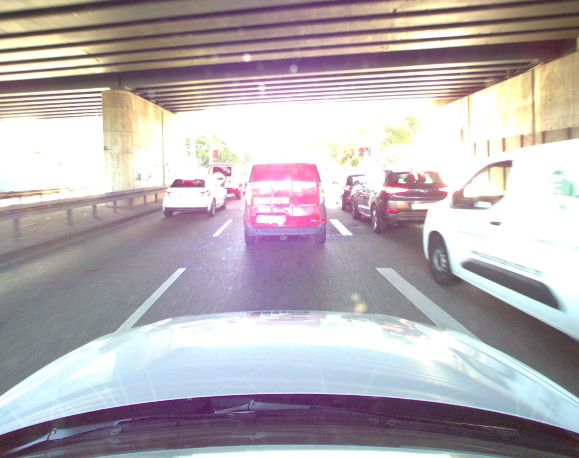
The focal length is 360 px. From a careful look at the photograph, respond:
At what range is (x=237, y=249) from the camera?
741 centimetres

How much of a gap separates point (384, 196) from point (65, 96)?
15.6 m

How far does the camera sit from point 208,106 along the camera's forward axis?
65.9 feet

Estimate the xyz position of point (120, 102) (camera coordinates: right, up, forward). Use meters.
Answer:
(-6.88, 5.03, 13.88)

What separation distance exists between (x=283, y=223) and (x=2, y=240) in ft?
19.4

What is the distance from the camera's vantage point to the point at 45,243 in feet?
24.0

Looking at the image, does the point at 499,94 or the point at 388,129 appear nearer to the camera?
the point at 499,94

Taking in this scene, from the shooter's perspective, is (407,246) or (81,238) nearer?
(407,246)

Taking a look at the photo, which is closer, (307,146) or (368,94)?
(368,94)

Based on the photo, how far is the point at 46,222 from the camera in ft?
33.2

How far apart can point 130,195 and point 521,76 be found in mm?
14569

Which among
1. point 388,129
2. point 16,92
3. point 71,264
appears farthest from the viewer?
point 388,129

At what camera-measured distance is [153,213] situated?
1344cm

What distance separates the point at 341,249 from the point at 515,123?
10.2 m

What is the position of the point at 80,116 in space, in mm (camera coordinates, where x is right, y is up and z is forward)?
(-13665, 7163, 22255)

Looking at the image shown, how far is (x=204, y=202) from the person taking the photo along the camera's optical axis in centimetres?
1202

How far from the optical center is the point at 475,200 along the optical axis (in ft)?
14.1

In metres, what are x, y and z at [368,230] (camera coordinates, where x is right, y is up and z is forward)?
(2.03, -0.01, 9.60)

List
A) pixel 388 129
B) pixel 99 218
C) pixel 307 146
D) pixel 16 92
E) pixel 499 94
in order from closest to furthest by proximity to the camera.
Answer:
pixel 99 218 → pixel 499 94 → pixel 16 92 → pixel 388 129 → pixel 307 146

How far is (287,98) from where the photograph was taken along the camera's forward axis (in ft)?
60.6

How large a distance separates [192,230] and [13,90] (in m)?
13.0

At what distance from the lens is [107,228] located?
9.98 metres

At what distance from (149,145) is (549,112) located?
15692mm
